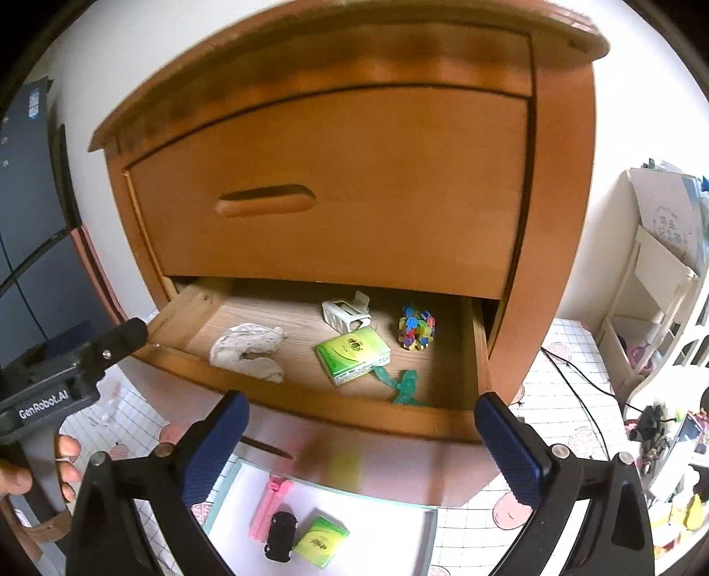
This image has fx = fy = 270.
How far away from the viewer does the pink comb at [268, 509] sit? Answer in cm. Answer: Close to 27.8 centimeters.
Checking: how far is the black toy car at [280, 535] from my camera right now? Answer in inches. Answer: That's 9.7 inches.
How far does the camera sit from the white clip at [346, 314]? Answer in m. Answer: Its depth is about 0.302 meters.
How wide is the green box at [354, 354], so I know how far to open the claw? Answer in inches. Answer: Around 1.8 inches, I'd say.
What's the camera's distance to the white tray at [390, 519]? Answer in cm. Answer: Close to 28.1 centimeters.
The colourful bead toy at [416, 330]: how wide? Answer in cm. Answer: About 3.9 centimeters, judging by the image.
